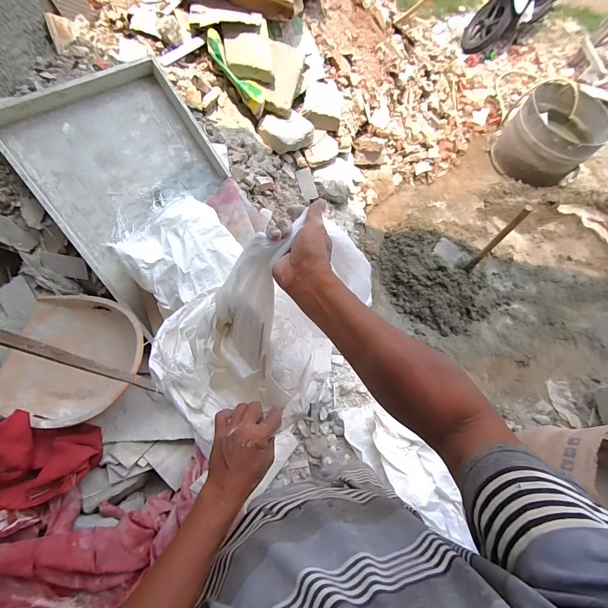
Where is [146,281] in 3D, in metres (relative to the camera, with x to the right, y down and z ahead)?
(-0.497, -0.070, 1.022)

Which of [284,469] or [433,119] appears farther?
[433,119]

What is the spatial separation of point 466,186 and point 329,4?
1400 millimetres

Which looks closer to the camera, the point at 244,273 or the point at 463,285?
the point at 244,273

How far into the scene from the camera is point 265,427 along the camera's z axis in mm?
447

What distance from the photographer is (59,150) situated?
1150mm

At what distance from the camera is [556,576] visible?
20.4cm

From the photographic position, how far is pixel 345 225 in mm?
1834

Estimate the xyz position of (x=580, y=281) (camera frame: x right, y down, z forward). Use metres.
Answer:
(1.676, -0.138, 1.970)

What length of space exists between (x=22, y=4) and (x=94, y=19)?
261 millimetres

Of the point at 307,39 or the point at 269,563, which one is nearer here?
the point at 269,563

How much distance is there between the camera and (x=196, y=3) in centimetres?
147.0

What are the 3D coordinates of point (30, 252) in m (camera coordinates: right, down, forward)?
(-0.972, -0.185, 1.157)

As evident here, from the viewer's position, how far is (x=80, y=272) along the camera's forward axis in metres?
1.222

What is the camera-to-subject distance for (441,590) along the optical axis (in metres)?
0.243

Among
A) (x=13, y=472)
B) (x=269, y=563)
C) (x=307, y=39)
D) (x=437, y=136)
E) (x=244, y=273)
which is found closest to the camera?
(x=269, y=563)

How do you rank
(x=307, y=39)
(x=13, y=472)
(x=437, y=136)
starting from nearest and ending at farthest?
(x=13, y=472) < (x=307, y=39) < (x=437, y=136)

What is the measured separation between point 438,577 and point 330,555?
0.107m

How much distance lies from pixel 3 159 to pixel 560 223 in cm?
291.8

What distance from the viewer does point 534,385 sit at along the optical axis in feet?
5.245

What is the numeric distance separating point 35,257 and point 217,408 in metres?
1.101

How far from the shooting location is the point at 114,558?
93.6cm

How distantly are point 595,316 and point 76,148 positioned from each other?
2.599m
